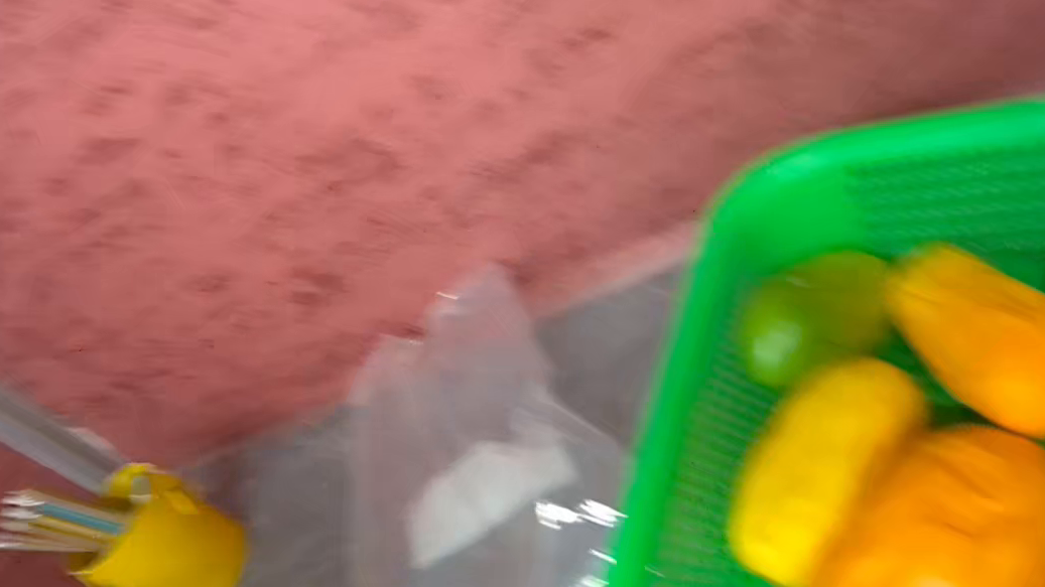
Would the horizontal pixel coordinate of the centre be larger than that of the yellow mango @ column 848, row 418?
no
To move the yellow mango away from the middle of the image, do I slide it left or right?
right
